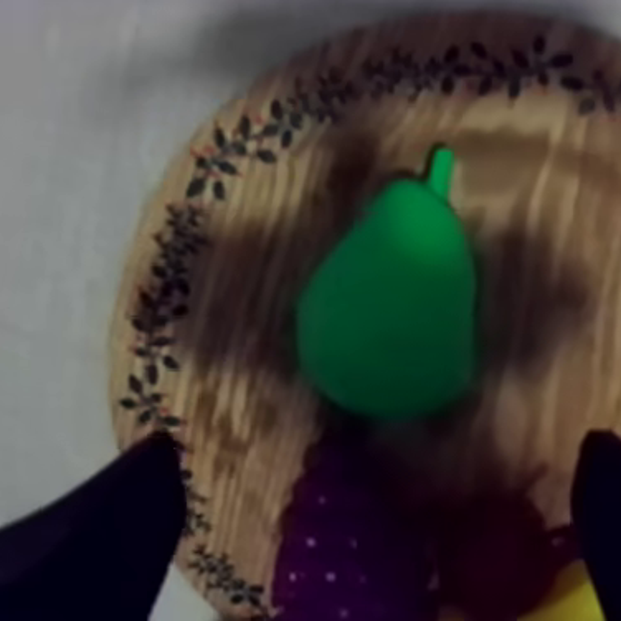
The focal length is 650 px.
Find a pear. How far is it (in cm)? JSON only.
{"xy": [387, 308], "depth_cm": 20.2}
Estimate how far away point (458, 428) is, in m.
0.26
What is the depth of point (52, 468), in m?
0.27
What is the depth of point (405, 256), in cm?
20.3
